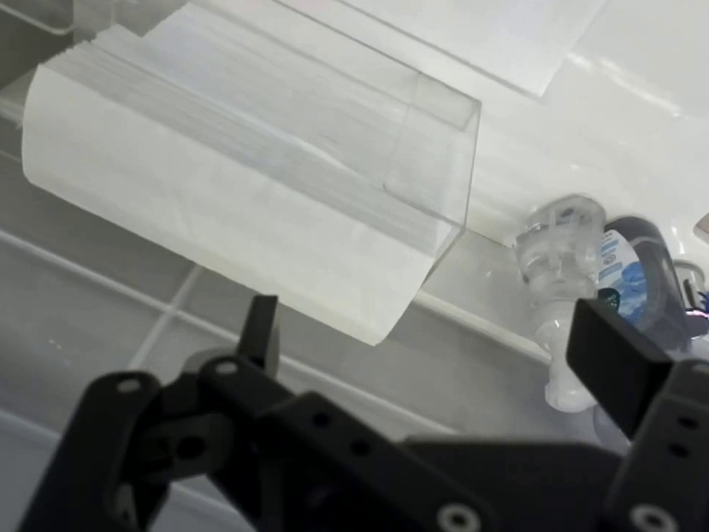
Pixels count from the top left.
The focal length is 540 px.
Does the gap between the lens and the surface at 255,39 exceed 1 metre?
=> no
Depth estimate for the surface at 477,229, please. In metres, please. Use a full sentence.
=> Looking through the camera, the surface at 477,229 is about 0.519 metres away.
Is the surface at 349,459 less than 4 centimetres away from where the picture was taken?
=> no
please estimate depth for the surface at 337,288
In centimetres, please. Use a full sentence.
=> The surface at 337,288 appears at a camera distance of 32.4 centimetres.
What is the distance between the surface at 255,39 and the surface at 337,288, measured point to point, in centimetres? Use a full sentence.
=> The direct distance between the surface at 255,39 and the surface at 337,288 works out to 21.8 centimetres.
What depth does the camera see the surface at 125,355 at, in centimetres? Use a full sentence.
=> In camera coordinates, the surface at 125,355 has a depth of 33.0 centimetres.
